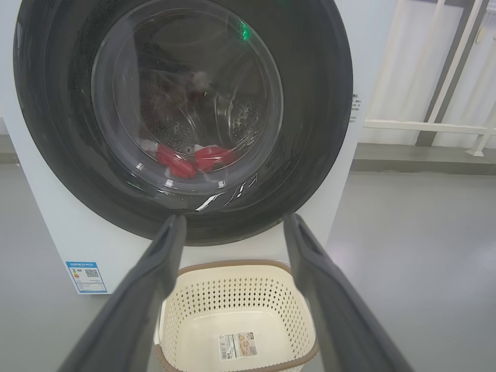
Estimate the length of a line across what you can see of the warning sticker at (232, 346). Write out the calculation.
Real size ≈ 7.7 cm
Opposite edges: (218, 348), (255, 343)
Size in the image = √((255 − 218)² + (348 − 343)²) = 37 px
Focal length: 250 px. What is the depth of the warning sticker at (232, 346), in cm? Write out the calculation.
Distance = focal length × real size ÷ size in the image = 250 × 7.7 ÷ 37 = 52.0 cm
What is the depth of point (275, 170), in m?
0.422
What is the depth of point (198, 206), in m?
0.457
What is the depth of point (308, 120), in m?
0.377
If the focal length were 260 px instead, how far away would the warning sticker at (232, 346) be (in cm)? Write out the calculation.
Distance = focal length × real size ÷ size in the image = 260 × 7.7 ÷ 37 = 54.1 cm
